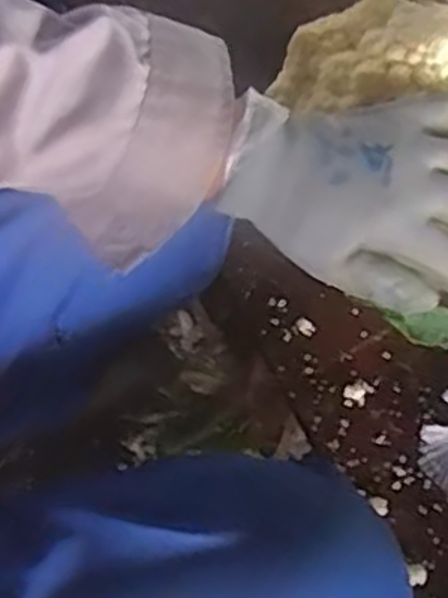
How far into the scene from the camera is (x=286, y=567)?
1.291 ft

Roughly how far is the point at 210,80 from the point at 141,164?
59 millimetres

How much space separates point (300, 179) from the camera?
0.455 m

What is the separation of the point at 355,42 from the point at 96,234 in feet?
0.661

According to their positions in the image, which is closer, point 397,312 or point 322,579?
point 322,579

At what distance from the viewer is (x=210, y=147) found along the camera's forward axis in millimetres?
443

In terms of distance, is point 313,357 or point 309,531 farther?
point 313,357

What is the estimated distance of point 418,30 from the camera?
19.91 inches

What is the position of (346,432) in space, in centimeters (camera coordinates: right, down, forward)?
(7.8, 8.6, 54.8)

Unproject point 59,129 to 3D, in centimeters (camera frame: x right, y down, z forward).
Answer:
(-8.3, -8.4, 42.0)

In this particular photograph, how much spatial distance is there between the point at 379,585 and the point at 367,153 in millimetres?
217

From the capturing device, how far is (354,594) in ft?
1.284

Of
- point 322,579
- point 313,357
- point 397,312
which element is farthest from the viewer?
point 313,357

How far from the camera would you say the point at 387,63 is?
0.503 m

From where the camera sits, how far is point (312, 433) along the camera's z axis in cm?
54.6

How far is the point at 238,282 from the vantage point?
58.7 cm

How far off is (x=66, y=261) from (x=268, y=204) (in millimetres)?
115

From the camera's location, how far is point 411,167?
45.4cm

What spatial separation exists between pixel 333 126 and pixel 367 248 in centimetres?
6.9

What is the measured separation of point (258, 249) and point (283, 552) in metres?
0.243

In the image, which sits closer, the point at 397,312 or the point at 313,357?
the point at 397,312

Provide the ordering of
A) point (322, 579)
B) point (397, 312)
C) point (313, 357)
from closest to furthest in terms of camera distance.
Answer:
point (322, 579) < point (397, 312) < point (313, 357)

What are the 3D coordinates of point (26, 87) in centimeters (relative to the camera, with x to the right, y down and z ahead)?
(-9.5, -10.2, 40.5)
